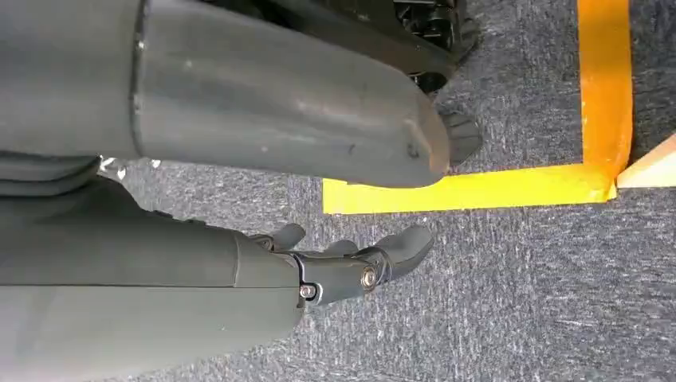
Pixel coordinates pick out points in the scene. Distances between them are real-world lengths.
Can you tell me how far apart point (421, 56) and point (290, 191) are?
634mm

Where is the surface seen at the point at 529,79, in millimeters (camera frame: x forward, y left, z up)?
(587, -328, 197)

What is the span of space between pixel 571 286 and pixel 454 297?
185 millimetres

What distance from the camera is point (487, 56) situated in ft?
2.049

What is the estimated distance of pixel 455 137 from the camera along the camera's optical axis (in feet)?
2.071

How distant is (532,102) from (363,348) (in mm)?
570

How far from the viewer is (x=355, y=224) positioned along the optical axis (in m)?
0.746

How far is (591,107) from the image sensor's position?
54.1 centimetres

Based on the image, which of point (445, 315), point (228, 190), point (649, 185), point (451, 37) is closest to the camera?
point (451, 37)

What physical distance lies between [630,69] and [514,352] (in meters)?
0.484

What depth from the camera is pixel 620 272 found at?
1.668 feet

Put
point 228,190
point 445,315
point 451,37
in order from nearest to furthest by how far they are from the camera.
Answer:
point 451,37 → point 445,315 → point 228,190

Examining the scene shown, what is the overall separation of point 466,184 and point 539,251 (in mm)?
162

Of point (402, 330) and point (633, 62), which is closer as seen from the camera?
point (633, 62)

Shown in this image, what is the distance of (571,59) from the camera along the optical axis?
55.9 cm

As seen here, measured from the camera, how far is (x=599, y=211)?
1.726 feet

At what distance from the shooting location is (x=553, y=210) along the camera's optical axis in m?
0.558

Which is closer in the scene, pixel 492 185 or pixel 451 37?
pixel 451 37

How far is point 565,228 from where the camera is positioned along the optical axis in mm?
548

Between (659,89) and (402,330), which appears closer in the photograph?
(659,89)

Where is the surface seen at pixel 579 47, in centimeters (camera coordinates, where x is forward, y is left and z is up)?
(55.4, -39.0, 23.8)

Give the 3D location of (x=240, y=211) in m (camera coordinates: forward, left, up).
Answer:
(0.923, 0.262, -0.048)

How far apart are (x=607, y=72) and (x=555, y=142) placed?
12.7cm
